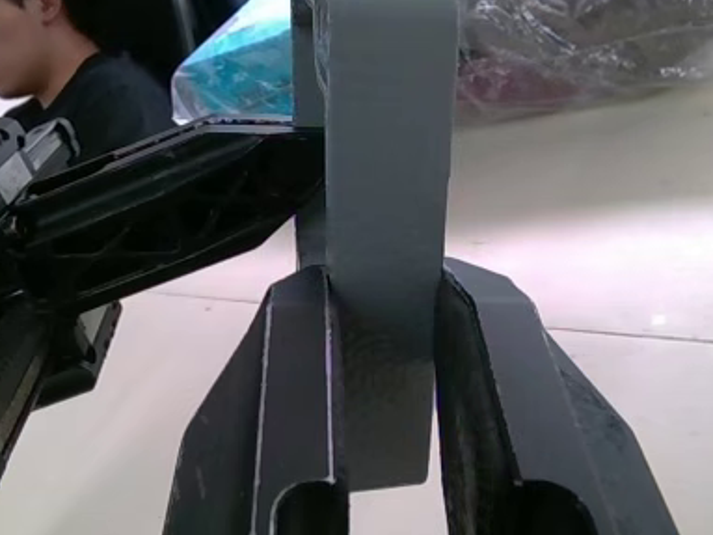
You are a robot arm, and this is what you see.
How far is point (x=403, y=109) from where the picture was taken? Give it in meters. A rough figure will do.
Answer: About 0.09 meters.
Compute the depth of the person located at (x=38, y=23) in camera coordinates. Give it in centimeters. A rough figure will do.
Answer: Close to 96 centimeters.
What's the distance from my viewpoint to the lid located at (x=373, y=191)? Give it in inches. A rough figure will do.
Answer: It's 4 inches away.
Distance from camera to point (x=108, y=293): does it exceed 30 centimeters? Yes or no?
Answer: no
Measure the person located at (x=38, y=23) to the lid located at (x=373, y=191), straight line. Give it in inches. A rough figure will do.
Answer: 40 inches or so.
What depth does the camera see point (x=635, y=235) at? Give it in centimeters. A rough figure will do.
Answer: Around 34 centimeters.
